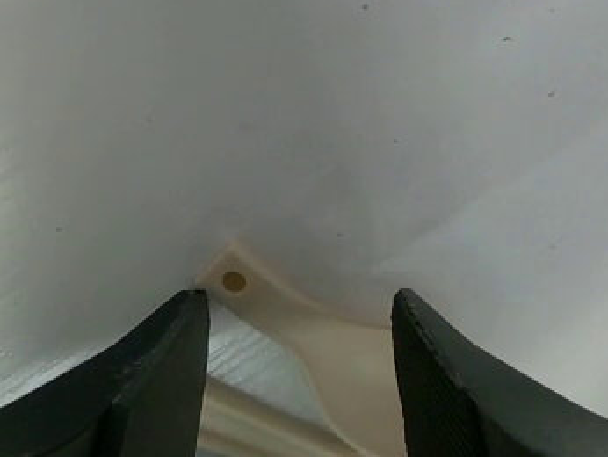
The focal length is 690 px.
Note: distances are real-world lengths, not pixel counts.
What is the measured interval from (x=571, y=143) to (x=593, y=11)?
0.031 m

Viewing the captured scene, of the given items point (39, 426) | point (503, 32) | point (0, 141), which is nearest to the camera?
point (39, 426)

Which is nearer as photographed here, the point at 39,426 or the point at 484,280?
the point at 39,426

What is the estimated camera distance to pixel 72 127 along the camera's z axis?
0.132 meters

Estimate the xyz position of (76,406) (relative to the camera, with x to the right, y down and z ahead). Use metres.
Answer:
(-0.028, 0.022, 0.085)

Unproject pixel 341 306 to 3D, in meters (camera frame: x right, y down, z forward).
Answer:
(0.009, 0.018, 0.163)

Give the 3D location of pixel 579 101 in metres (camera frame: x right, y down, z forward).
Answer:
(0.066, -0.031, 0.165)

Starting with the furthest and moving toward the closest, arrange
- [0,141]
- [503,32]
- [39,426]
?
[503,32] → [0,141] → [39,426]

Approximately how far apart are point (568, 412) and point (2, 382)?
113 mm

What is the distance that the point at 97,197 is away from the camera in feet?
0.452

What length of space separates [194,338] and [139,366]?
33 mm

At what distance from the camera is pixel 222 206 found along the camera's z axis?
0.480 ft

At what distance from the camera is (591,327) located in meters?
0.188

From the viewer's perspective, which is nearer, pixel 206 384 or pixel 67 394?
pixel 67 394

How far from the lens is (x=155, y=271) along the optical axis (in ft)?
0.480

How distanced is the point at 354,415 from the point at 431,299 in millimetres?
35

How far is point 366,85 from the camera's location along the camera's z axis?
0.485 feet

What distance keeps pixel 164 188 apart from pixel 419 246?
62 mm

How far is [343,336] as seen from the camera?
164mm

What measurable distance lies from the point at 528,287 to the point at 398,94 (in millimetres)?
64

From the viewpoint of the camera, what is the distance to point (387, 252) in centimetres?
16.2

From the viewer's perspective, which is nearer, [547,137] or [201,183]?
[201,183]

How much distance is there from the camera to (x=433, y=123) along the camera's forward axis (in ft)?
0.510
